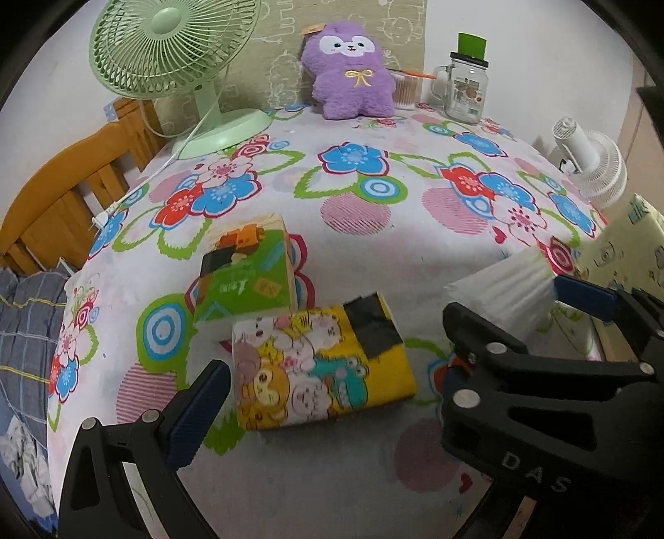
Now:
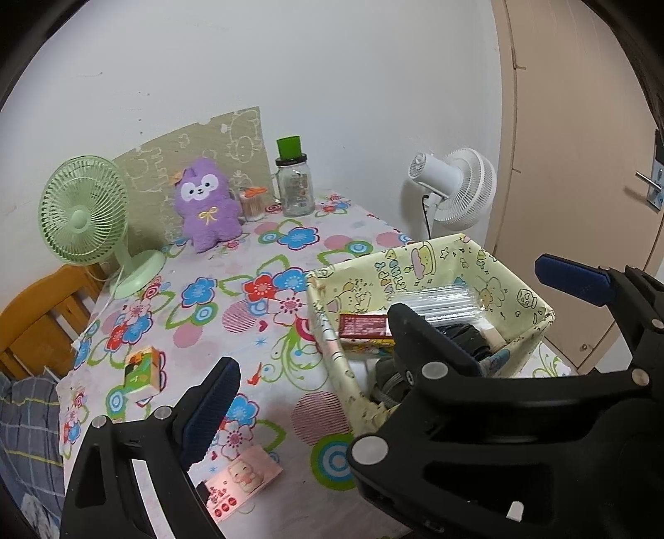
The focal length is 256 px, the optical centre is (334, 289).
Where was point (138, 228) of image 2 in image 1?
[232, 82]
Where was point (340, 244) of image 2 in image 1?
[533, 171]
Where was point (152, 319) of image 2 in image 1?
[260, 181]
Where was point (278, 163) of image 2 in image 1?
[455, 55]
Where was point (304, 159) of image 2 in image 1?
[484, 65]
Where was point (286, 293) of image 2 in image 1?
[508, 201]
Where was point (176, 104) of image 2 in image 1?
out of view
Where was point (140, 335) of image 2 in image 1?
[234, 203]
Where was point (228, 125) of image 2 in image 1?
[388, 1]
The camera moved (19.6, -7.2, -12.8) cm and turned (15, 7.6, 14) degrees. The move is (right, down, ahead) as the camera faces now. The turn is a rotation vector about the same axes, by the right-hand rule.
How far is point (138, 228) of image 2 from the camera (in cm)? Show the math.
In image 1: (232, 82)
Lens distortion: too large to triangulate
Estimated depth ≈ 51.1 cm
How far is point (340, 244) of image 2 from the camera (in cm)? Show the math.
In image 1: (533, 171)
Lens distortion: too large to triangulate
Estimated depth ≈ 46.1 cm
